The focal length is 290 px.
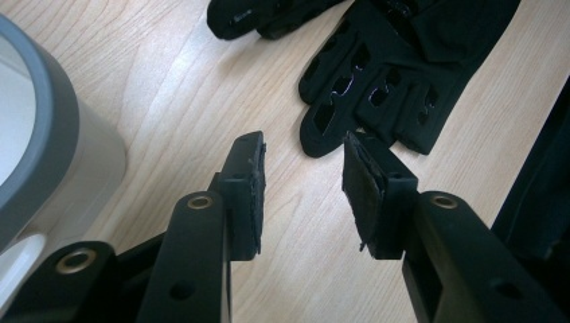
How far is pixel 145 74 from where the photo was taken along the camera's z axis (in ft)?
0.58

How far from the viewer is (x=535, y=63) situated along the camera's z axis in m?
0.23

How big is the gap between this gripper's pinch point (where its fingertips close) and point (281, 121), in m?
0.08

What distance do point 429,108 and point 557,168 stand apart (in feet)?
0.51

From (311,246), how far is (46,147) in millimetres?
140

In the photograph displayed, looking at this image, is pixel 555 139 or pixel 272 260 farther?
pixel 555 139

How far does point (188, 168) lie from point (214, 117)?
0.04 metres

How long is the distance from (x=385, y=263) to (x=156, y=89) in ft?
0.59

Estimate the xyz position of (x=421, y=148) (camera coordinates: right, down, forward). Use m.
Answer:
(0.089, -0.009, 0.191)

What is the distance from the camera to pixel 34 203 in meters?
0.09

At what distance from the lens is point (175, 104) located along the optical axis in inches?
6.96

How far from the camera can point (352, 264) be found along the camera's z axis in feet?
0.60

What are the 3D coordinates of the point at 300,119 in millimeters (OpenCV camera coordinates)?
(10, -28, 189)

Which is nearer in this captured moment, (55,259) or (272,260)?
(55,259)

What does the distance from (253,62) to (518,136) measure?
0.20 meters

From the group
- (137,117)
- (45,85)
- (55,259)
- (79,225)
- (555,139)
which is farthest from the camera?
(555,139)

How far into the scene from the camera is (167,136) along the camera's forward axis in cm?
17.3

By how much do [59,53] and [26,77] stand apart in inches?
0.87

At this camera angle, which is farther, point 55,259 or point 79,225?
point 79,225

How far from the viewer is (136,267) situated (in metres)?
0.07

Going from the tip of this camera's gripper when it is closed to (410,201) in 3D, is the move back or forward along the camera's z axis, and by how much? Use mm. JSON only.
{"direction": "back", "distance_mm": 33}

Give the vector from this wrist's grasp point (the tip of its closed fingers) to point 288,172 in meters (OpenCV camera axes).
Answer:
(-0.008, 0.005, 0.071)

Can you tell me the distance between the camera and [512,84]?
22.3 cm

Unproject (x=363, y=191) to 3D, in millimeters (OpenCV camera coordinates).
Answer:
(24, 9, 90)

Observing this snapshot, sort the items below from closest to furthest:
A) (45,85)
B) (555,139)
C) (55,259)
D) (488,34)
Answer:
(55,259) < (45,85) < (488,34) < (555,139)

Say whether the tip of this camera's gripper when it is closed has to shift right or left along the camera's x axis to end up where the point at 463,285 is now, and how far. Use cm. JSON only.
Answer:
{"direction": "right", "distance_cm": 2.2}

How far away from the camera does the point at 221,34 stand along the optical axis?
0.16 metres
